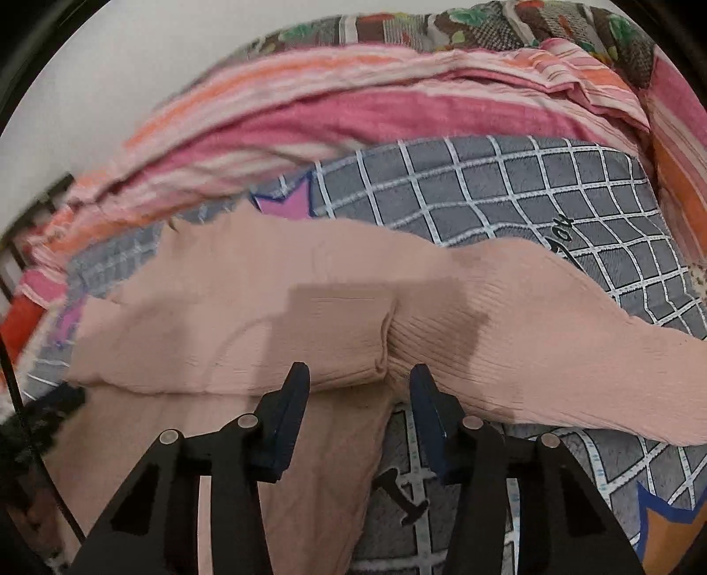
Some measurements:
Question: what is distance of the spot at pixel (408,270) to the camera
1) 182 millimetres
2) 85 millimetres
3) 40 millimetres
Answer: 1

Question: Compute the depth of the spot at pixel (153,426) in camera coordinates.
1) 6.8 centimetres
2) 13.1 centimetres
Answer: 2

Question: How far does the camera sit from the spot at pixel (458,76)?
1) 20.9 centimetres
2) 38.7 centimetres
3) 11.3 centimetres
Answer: 1

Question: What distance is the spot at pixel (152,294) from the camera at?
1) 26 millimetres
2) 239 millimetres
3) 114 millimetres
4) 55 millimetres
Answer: 2

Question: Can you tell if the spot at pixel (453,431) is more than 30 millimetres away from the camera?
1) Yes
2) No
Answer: 1

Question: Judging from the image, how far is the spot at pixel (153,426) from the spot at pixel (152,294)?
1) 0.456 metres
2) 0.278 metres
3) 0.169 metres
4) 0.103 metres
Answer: 3

